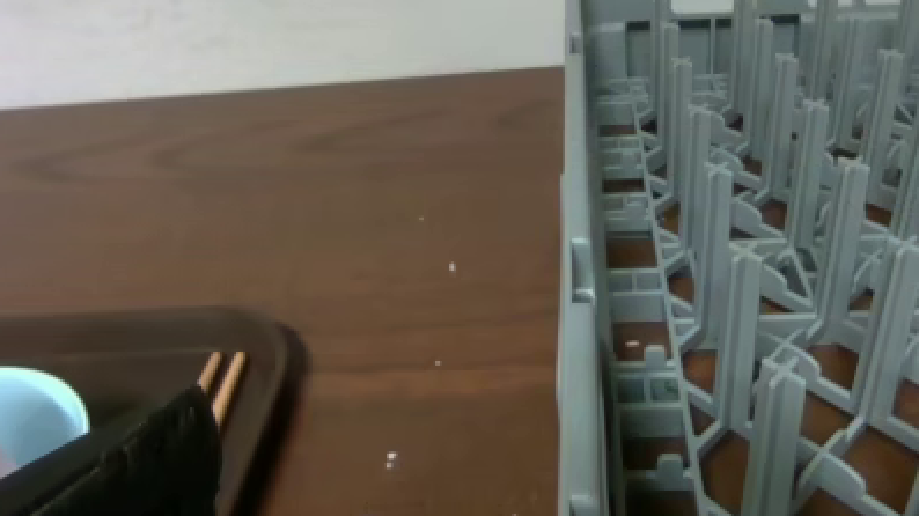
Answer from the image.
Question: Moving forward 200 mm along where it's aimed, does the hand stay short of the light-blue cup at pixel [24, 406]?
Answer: No.

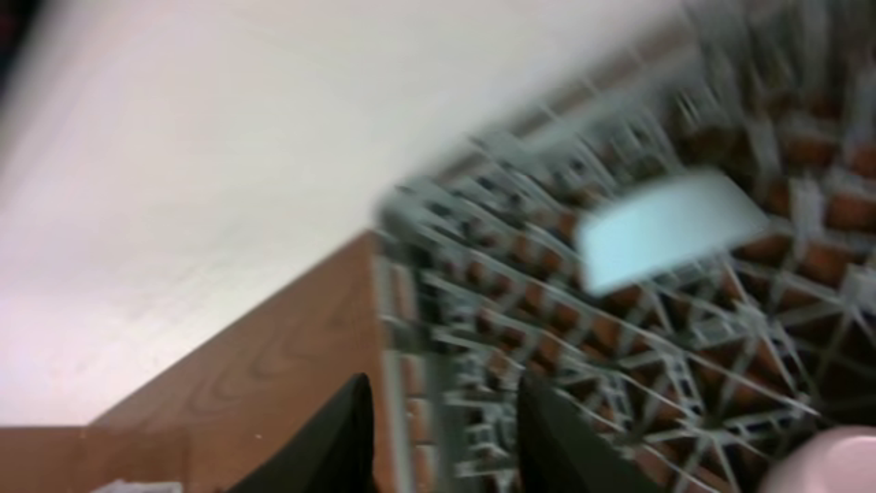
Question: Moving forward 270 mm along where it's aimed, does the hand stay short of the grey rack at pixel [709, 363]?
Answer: No.

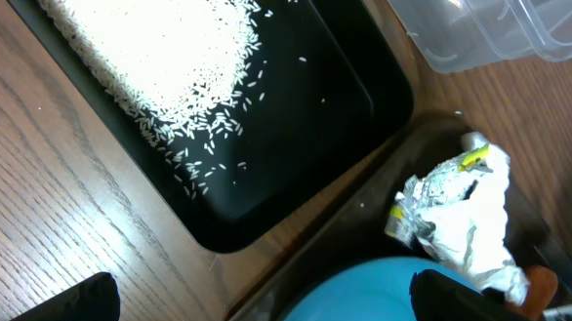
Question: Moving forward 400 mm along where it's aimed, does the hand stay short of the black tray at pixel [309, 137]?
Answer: No.

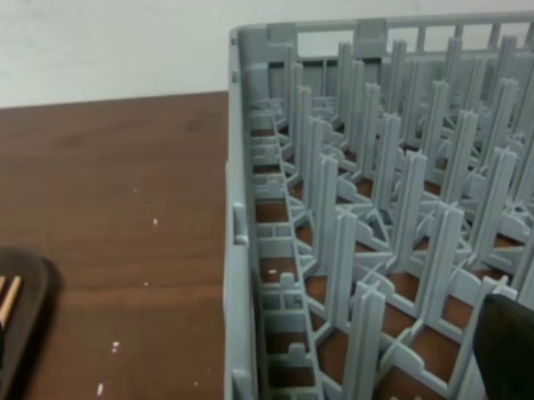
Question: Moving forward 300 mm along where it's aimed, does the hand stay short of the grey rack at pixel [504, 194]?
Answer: No.

